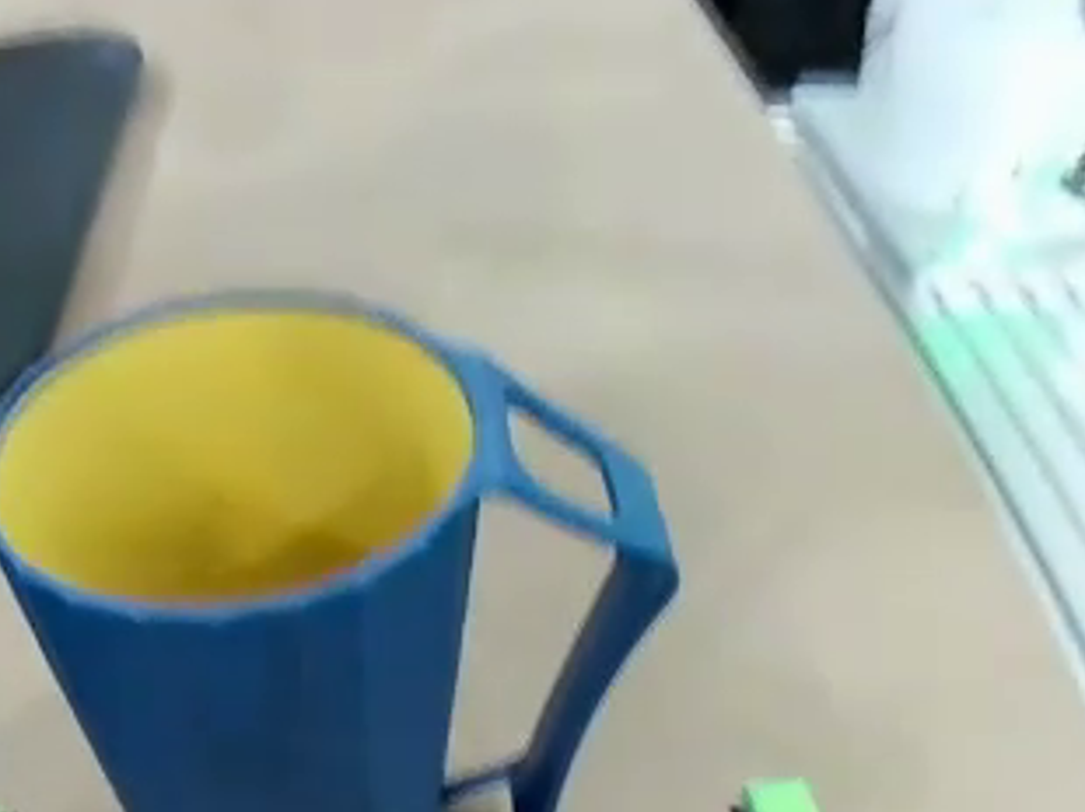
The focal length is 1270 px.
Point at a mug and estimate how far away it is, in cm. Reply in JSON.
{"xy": [295, 603], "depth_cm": 16.4}
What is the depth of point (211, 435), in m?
0.232
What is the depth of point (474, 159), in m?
0.511
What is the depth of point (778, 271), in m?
0.434
